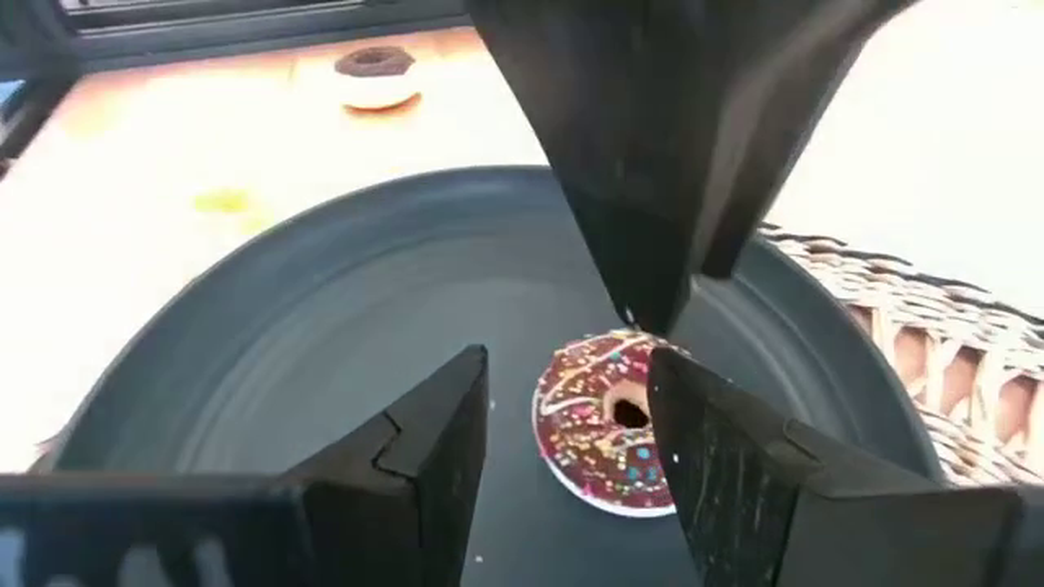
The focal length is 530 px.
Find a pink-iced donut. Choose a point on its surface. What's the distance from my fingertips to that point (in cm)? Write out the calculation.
Where the fingertips would meet: pixel (572, 381), depth ≈ 10.9 cm
Pink-iced donut: pixel (592, 426), depth ≈ 12.2 cm
Ahead = object depth - fingertip depth = 12.2 - 10.9 = 1.3 cm
Right of the fingertips ≈ 0.6 cm
Down from the fingertips ≈ 1.3 cm
Straight-line distance = √(ahead² + right² + down²) = √(1.3² + 0.6² + 1.3²) = 1.9 cm
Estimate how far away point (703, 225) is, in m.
0.09
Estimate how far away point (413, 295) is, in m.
0.18
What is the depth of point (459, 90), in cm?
31.0
